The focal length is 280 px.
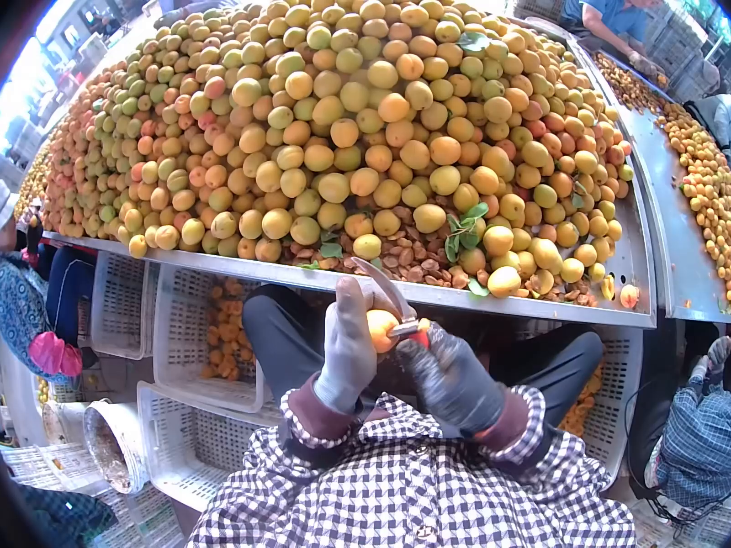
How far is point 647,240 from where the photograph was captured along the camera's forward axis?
363mm

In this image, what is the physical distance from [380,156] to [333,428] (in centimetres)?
36.5

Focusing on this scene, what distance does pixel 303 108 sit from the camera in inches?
15.16

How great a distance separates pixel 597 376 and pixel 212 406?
108.2 centimetres

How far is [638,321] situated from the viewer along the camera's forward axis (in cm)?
33.3

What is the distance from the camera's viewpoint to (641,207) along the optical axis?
38.5 cm

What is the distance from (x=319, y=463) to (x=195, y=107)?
60.5cm

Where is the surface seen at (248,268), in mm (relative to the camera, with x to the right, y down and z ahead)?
(-183, -9, 414)

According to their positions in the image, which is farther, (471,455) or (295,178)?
(295,178)

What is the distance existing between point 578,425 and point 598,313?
1.942 feet

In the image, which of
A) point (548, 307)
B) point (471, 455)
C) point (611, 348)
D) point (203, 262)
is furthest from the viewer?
point (611, 348)

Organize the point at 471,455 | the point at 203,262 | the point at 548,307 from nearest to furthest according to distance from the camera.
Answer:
the point at 471,455
the point at 548,307
the point at 203,262

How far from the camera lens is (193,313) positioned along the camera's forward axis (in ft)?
2.50

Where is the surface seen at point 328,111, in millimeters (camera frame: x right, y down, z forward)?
(-59, -245, 370)

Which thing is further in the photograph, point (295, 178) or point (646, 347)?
point (646, 347)

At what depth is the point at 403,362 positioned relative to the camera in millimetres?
231

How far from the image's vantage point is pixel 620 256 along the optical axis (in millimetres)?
421

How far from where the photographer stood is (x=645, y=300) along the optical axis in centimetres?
36.5

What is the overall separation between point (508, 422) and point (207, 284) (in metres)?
0.94

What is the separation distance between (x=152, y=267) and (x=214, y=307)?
262 millimetres

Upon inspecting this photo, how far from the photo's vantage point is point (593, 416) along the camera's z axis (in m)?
0.59

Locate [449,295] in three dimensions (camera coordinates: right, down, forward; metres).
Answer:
(0.116, 0.030, 0.378)
